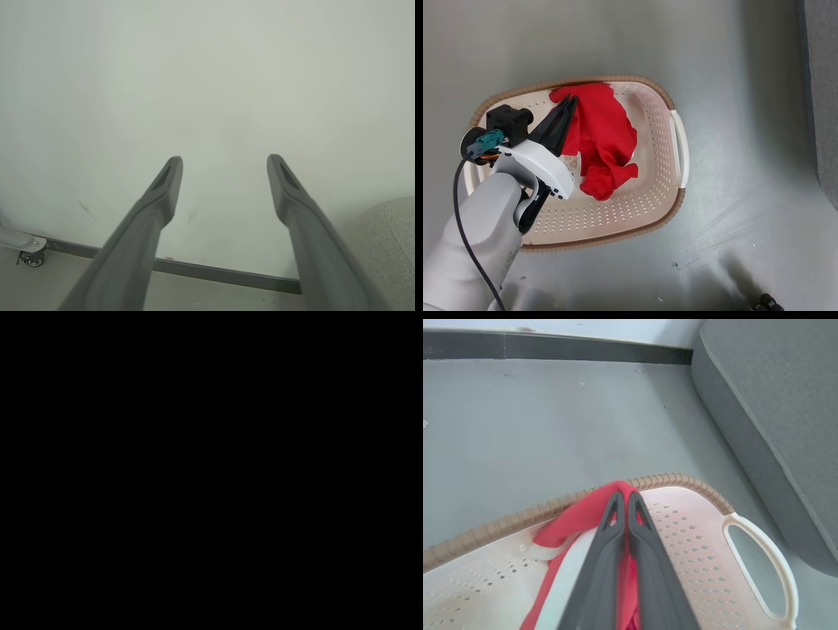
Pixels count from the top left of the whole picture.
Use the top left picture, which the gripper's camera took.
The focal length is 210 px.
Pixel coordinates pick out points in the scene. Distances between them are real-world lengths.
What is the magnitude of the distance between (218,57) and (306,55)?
111mm

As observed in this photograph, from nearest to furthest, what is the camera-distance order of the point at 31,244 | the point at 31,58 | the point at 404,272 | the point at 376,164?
the point at 404,272
the point at 376,164
the point at 31,58
the point at 31,244

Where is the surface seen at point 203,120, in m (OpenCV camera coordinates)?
(-0.006, -0.056, 0.334)

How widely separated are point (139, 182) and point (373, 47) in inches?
16.56

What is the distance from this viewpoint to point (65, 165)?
0.457 m

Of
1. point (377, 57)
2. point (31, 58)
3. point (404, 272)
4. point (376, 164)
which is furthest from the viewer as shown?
point (31, 58)

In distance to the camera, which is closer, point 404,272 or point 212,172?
point 404,272

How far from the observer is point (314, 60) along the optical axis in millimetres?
259

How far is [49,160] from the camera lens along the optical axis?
461 millimetres

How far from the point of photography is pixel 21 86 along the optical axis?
39.0 centimetres

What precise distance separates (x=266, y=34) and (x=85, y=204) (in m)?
0.504

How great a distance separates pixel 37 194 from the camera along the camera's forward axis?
528mm

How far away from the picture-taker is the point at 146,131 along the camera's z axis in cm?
36.9

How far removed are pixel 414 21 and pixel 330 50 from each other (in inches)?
3.50

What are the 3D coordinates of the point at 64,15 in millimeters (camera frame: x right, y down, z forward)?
(-213, -210, 311)

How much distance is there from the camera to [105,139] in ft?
1.306

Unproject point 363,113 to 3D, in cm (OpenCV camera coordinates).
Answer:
(20.5, -5.4, 27.1)

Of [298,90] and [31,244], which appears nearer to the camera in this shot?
[298,90]

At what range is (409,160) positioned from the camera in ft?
0.923

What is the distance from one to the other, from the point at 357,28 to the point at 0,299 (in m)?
0.869

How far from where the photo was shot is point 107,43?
31.6 cm

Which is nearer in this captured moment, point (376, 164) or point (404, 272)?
point (404, 272)

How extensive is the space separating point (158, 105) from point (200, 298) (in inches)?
16.89
